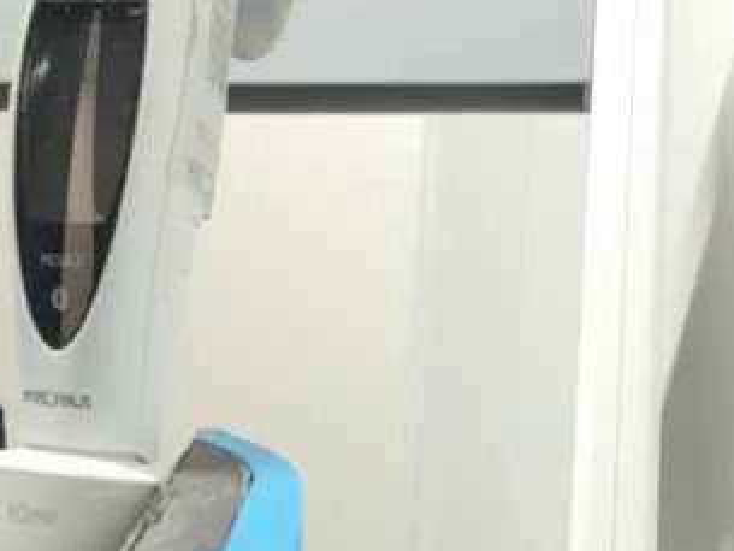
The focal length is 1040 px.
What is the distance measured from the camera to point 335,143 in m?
1.129

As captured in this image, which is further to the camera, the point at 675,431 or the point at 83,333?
the point at 675,431

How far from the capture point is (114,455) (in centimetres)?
12.9

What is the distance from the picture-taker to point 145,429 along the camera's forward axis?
0.131 metres

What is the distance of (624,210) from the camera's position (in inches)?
10.47

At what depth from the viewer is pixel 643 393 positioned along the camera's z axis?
0.818ft

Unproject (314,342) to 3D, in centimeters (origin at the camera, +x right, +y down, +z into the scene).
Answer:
(-5.6, 7.2, 110.4)

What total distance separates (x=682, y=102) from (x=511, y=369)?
0.138 m

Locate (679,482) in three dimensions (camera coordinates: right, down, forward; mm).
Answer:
(98, 65, 321)

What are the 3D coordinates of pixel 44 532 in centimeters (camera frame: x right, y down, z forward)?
(-3.8, 3.0, 12.2)

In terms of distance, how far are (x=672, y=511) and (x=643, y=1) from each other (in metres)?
0.153

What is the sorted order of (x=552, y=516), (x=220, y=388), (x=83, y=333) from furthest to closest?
(x=220, y=388), (x=552, y=516), (x=83, y=333)

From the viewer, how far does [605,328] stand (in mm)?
257

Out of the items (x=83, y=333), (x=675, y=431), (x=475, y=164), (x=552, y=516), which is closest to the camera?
(x=83, y=333)

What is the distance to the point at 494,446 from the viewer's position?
44.2 cm

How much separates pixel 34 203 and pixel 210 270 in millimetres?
1016

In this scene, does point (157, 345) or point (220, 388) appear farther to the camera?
point (220, 388)

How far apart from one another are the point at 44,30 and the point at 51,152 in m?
0.015

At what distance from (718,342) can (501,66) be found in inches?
4.11

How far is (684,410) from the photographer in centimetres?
32.3

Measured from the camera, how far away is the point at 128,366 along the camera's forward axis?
0.130m

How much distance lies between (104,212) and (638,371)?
15.8 centimetres
